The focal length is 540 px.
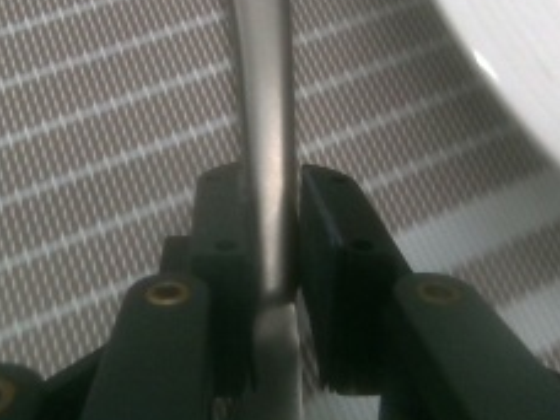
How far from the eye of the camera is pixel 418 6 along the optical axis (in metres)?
0.13

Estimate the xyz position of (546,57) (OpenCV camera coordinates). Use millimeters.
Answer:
(47, -27, 99)

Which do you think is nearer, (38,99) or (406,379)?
(406,379)

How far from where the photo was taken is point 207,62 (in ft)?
0.39

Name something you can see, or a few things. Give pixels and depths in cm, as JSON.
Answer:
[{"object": "striped placemat", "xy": [6, 128], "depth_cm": 10.7}, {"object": "metal utensil", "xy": [259, 30], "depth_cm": 10.5}]

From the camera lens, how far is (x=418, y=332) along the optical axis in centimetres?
6.5

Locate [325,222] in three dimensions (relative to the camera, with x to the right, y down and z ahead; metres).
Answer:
(0.006, 0.002, 0.080)

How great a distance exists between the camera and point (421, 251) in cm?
11.8

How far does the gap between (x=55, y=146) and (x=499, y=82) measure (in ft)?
0.28

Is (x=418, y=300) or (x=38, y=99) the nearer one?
(x=418, y=300)

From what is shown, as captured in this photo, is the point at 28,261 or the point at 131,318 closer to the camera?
the point at 131,318

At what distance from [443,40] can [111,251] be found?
0.302 ft

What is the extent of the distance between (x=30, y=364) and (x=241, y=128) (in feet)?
0.20

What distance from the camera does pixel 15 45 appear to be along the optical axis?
0.11 m

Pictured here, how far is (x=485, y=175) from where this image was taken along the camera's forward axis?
4.91 inches

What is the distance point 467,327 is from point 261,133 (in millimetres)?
52

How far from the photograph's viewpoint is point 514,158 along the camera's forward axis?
127 mm

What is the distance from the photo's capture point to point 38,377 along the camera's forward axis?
0.193 ft
